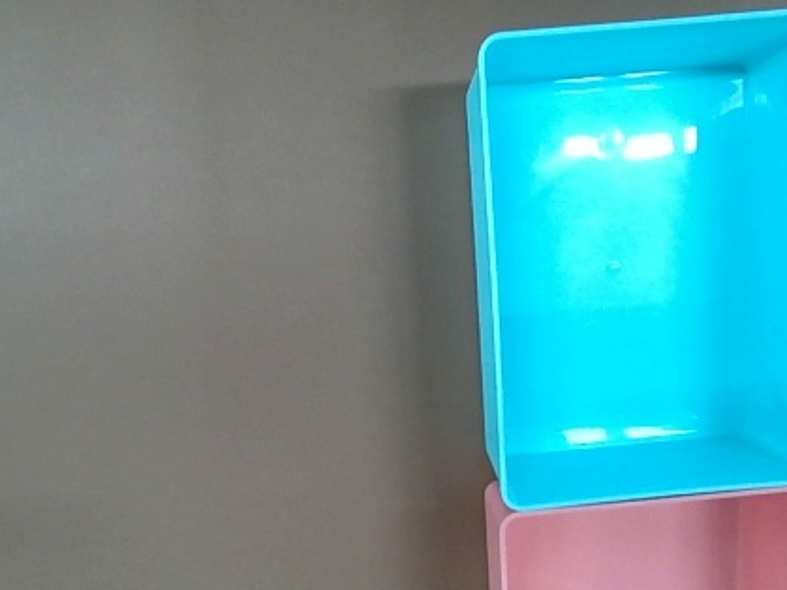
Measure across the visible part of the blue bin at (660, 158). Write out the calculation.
Real size ≈ 31.8 cm
Edge pixels: (655, 21), (682, 493)
Size in pixels = √((682 - 655)² + (493 - 21)²) = 473 px
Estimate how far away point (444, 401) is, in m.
0.602
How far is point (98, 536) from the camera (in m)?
0.612
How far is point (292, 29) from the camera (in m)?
0.551
